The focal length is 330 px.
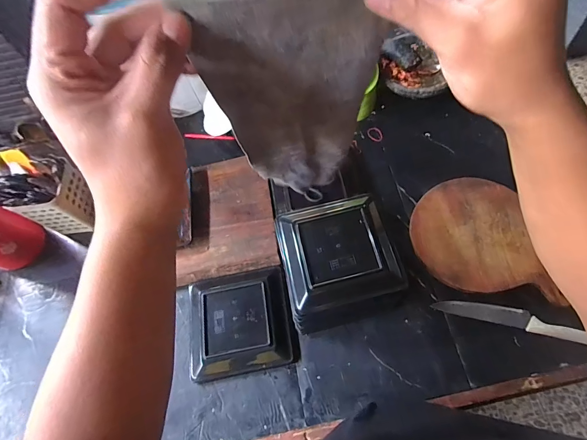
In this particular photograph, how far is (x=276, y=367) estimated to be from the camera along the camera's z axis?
2.003 ft

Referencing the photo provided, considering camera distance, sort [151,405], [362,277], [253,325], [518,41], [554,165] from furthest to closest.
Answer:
1. [253,325]
2. [362,277]
3. [151,405]
4. [554,165]
5. [518,41]

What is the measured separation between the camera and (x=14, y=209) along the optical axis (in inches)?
27.67

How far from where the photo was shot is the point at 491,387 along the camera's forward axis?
54.7cm

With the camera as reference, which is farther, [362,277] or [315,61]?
[362,277]

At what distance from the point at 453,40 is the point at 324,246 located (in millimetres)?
412

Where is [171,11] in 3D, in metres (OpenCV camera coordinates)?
(-0.068, -0.118, 0.203)

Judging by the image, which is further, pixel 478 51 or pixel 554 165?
pixel 554 165

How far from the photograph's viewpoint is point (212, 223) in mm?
740

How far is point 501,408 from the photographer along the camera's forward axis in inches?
46.47

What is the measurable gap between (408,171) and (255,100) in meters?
0.565

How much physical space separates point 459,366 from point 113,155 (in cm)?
62.3

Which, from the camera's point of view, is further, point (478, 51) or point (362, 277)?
point (362, 277)

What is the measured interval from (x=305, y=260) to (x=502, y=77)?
0.421 m

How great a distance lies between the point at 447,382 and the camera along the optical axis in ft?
1.828

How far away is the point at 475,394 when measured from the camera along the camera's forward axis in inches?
21.55

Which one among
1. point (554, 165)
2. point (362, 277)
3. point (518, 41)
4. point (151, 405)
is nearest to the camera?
point (518, 41)

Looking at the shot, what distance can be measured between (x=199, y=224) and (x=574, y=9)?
2.265 m

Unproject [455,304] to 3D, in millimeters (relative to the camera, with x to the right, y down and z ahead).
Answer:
(318, 166, 615)

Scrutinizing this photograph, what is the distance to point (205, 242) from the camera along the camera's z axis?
0.723m

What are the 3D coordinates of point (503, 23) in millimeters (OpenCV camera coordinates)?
(114, -106, 176)

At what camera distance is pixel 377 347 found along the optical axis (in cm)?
60.2

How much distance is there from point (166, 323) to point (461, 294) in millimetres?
555
